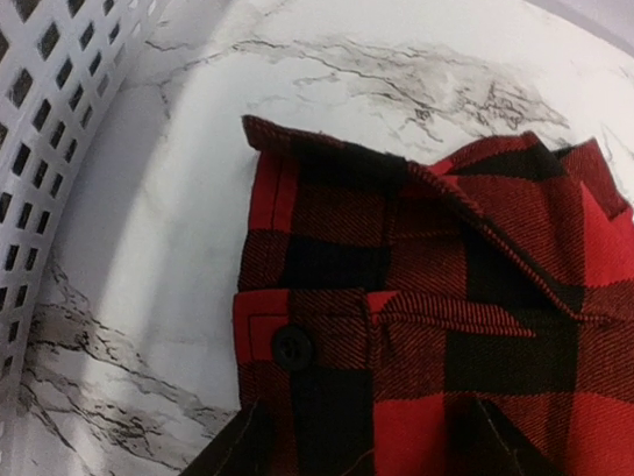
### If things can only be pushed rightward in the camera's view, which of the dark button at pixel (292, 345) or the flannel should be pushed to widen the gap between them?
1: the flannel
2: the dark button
1

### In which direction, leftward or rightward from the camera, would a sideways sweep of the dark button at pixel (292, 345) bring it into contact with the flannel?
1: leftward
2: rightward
2

